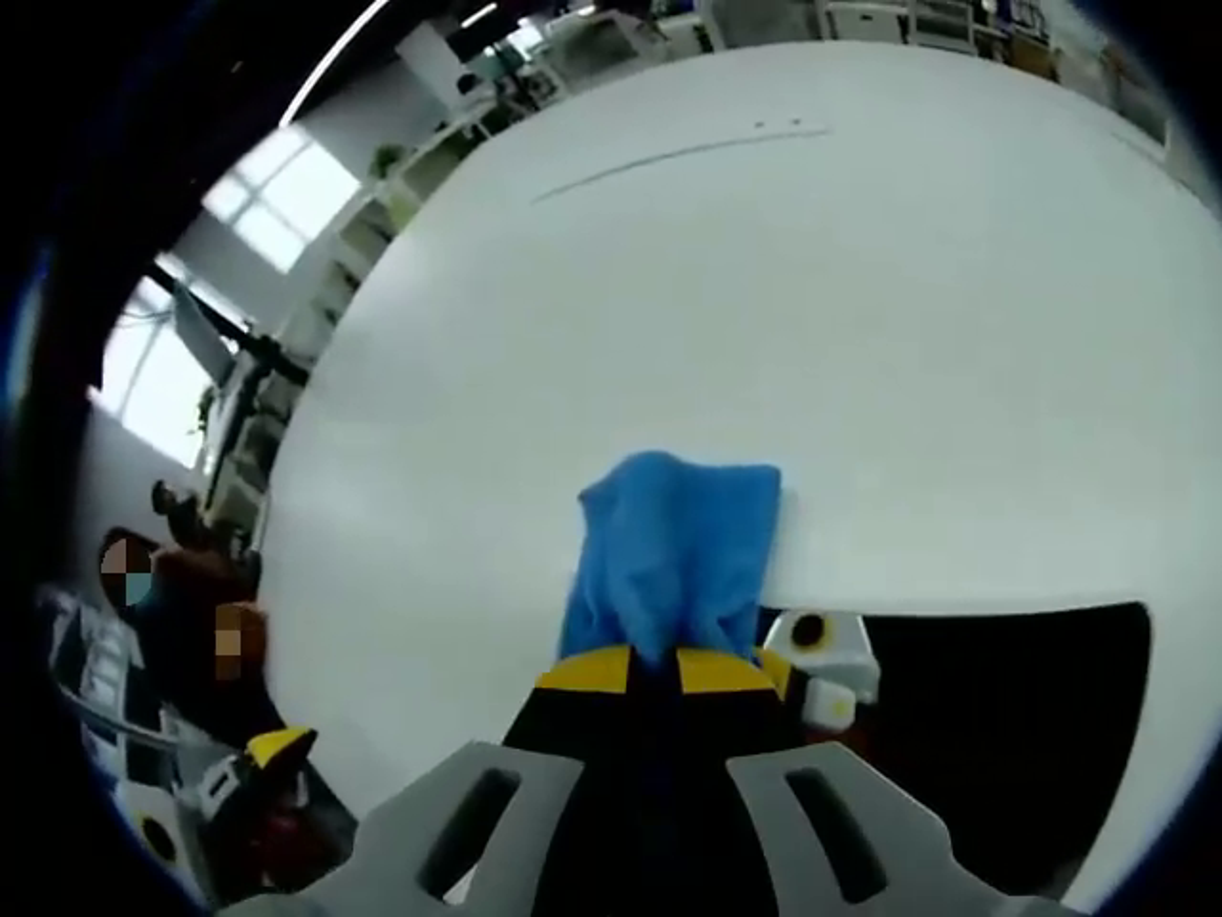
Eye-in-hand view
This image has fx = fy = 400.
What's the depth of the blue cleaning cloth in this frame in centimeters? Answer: 11.7 centimeters
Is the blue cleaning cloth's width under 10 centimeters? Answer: Yes
